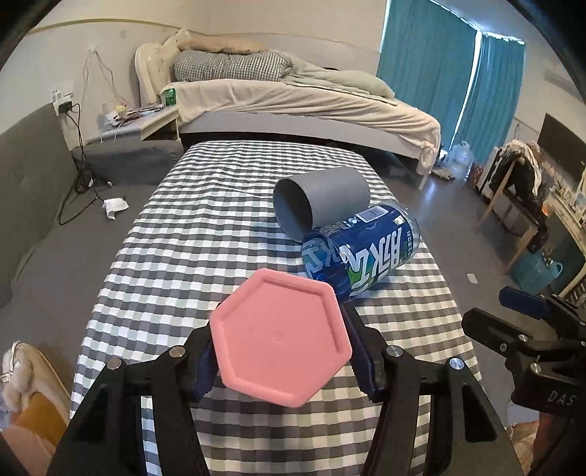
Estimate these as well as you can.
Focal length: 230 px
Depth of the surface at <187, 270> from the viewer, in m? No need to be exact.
Depth: 0.21 m.
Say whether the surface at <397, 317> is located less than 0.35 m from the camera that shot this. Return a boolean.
True
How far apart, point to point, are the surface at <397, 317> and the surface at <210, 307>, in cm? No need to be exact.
I get 17 cm.
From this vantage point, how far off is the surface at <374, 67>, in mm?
I'd say 1955 mm.
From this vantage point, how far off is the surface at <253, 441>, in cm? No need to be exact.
I'd estimate 11 cm.
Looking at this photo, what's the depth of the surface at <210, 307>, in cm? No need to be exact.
Depth: 18 cm.
